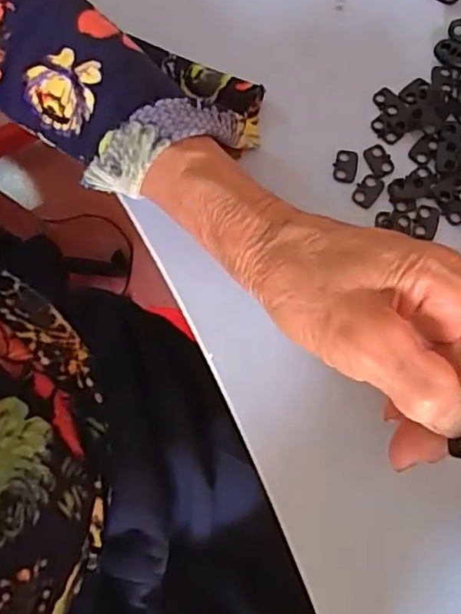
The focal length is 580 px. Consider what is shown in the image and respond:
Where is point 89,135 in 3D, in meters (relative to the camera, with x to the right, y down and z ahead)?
(-0.063, -0.081, 0.270)

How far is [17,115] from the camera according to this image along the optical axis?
296mm

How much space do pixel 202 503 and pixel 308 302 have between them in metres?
0.248

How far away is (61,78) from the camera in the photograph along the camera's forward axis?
266 mm

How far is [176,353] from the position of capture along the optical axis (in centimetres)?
45.9

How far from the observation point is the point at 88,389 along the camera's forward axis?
0.387 metres

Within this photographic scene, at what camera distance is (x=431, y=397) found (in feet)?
0.644

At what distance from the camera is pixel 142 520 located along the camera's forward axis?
0.399 m

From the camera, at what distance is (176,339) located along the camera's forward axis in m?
0.472

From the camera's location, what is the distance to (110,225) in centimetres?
111.4

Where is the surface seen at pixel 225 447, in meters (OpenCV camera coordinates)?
(0.002, 0.092, 0.440)

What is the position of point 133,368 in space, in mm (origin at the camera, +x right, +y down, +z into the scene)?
(-62, 36, 432)

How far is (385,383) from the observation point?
0.201 m
